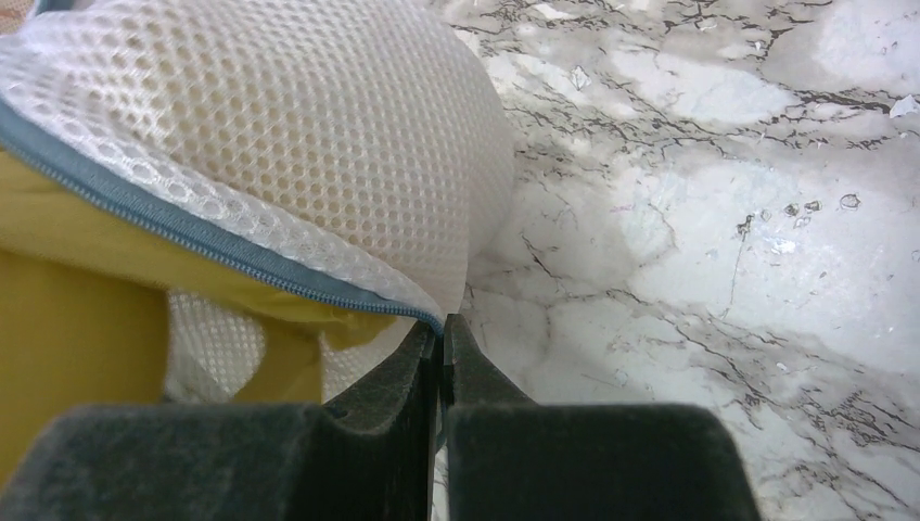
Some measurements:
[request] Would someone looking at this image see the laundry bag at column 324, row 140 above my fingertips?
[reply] yes
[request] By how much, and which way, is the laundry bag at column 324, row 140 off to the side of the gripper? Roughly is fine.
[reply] 3 centimeters to the left
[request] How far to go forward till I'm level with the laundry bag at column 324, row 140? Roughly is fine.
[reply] 2 centimeters
